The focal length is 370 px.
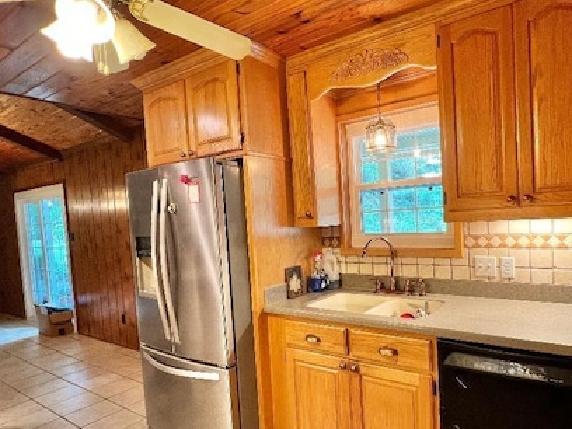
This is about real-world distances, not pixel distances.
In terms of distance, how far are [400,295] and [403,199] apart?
619 mm

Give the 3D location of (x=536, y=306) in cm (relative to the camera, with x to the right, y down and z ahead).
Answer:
(123, 45, 160)

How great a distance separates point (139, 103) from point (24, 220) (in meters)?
4.34

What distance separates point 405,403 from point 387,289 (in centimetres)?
74

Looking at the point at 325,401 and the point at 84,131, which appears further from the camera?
the point at 84,131

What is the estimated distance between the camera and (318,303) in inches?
86.1

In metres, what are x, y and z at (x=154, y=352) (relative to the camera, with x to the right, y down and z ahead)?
(-0.79, 0.87, 2.45)

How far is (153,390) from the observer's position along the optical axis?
2.51 m

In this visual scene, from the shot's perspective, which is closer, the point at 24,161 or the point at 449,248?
the point at 449,248

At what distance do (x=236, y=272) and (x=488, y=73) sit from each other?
63.6 inches

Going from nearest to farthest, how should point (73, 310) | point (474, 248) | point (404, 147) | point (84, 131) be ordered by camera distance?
point (474, 248) < point (404, 147) < point (84, 131) < point (73, 310)

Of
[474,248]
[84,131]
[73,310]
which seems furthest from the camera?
[73,310]

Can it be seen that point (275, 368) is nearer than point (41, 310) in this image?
Yes

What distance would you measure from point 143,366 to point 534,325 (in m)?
2.36

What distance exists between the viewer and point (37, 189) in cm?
610

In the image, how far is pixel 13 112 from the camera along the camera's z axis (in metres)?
4.42

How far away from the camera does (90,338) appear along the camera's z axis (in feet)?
17.0

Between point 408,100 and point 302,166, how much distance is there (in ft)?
2.52

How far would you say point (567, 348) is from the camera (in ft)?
3.69

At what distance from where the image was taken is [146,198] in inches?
94.6

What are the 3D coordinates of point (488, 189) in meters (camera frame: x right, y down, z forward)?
(0.95, -0.11, 1.59)

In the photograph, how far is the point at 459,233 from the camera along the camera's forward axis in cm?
196

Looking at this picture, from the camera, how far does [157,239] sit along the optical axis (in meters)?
2.23
